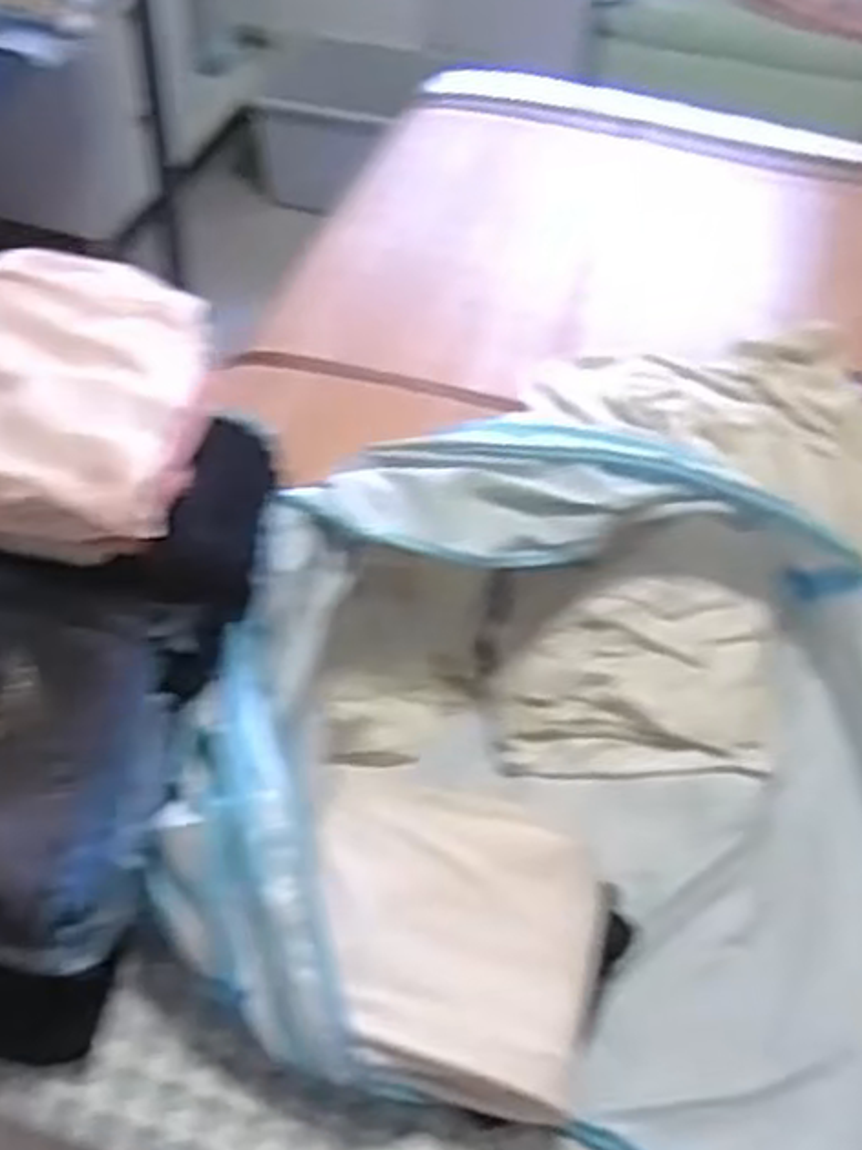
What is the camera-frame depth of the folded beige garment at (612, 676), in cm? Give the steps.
Edges: (489, 677), (766, 676)
True span parallel to the image plane ~ 26.6 cm
Apparent span = sqrt((766 - 489)**2 + (677 - 676)**2) = 277 px
Focal length ~ 1280 px
Distance = focal length * true span / apparent span = 1280 * 26.6 / 277 = 122.9 cm
